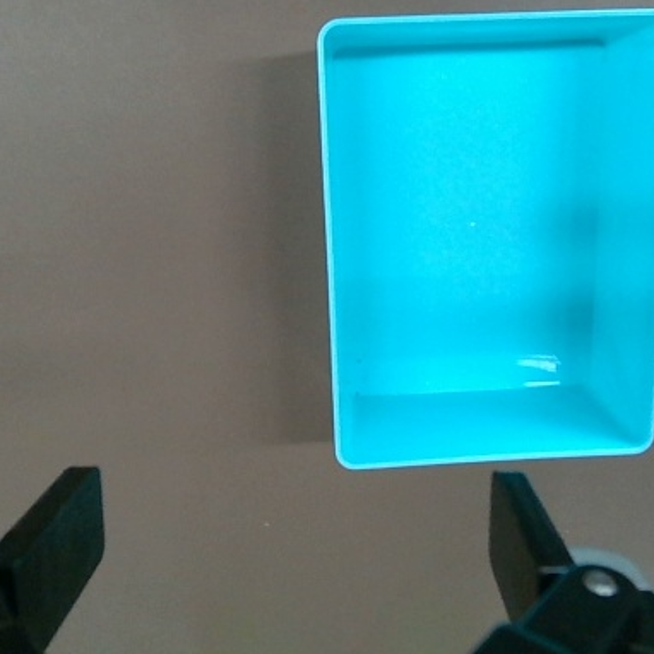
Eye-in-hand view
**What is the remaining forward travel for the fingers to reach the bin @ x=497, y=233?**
38.9 cm

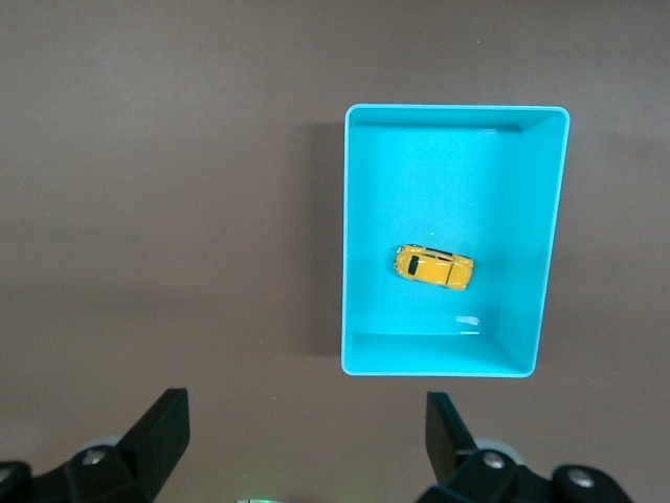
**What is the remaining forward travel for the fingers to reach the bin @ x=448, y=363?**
33.2 cm

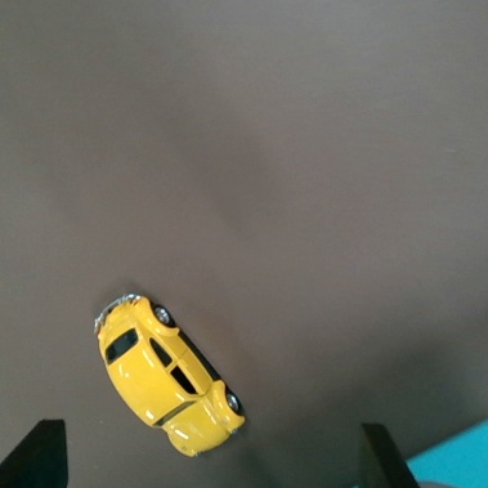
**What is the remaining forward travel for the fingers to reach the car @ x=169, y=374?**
10.9 cm

